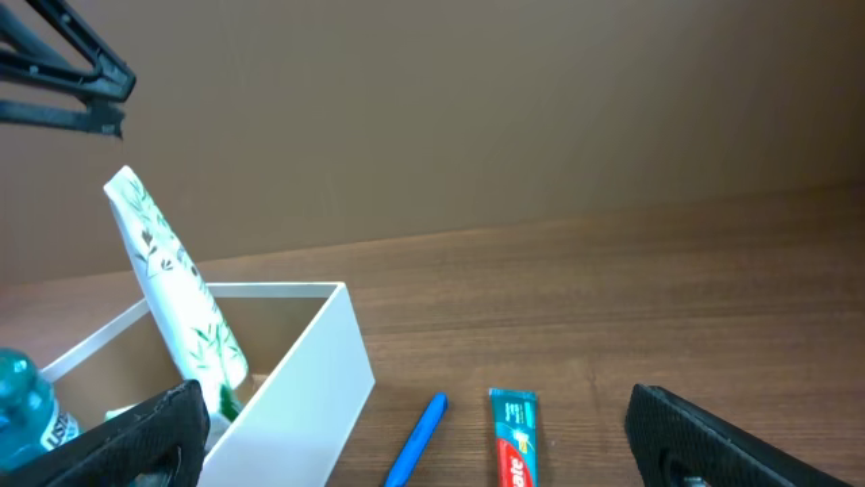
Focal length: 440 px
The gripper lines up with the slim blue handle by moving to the left.
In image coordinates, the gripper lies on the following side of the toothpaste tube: left.
